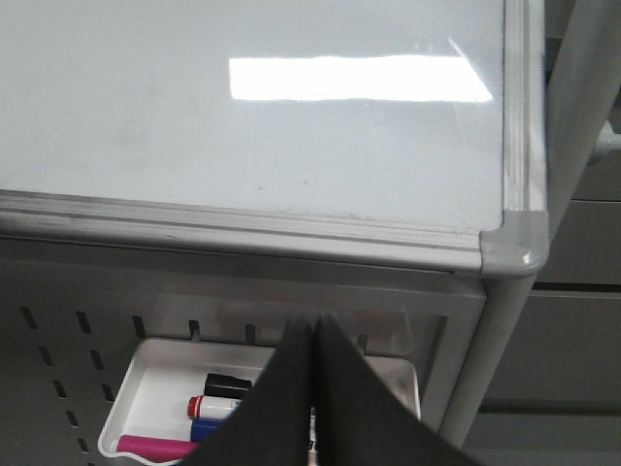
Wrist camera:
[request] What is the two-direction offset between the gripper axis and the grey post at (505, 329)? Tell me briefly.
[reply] It's 12.0 centimetres right and 9.5 centimetres down.
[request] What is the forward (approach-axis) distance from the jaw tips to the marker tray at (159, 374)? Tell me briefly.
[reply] It's 18.5 centimetres.
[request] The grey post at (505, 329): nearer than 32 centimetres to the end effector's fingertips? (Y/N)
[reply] Y.
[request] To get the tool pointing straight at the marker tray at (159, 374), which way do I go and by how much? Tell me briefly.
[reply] Move 10.9 centimetres left and 15.0 centimetres down.
